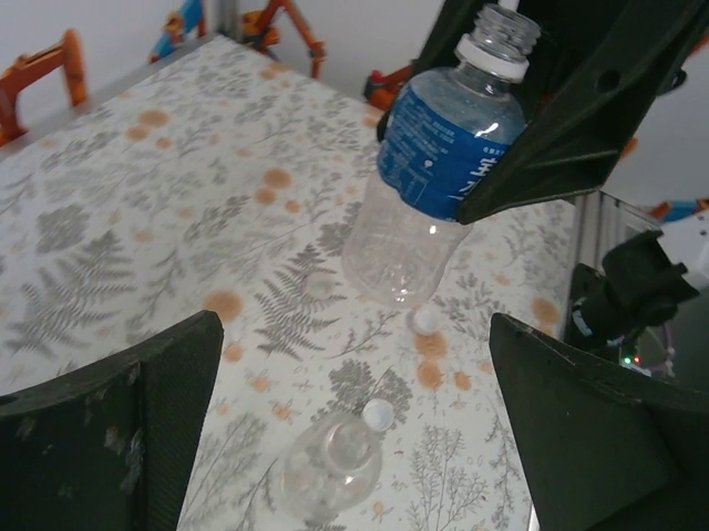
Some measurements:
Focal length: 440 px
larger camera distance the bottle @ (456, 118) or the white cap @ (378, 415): The white cap
